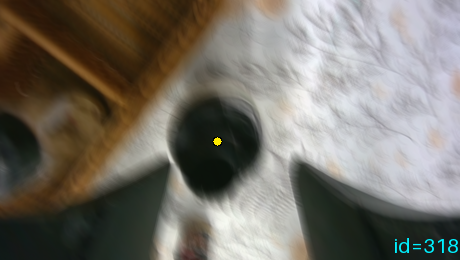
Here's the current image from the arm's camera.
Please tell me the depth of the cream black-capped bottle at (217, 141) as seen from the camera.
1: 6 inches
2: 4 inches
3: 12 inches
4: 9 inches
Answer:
2
